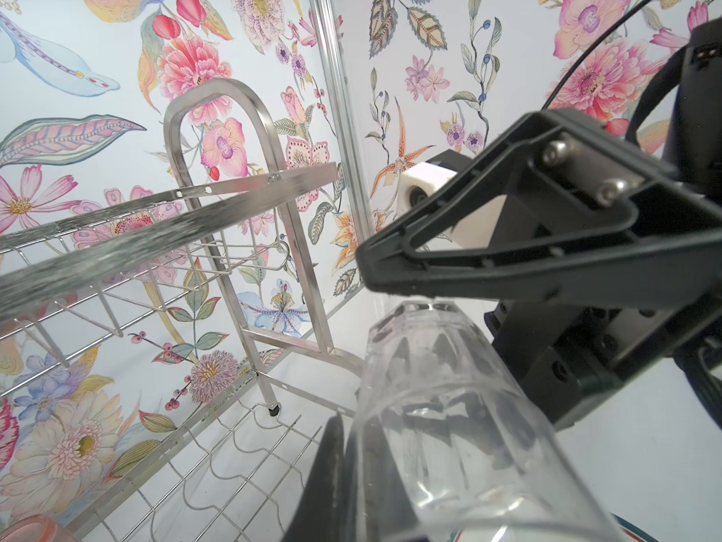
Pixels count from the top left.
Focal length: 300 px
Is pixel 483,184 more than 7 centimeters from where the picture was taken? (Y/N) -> Y
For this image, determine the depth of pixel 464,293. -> Approximately 0.078 meters
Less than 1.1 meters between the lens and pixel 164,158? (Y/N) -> Y
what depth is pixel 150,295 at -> Approximately 0.464 meters
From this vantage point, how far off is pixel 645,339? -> Approximately 0.105 meters
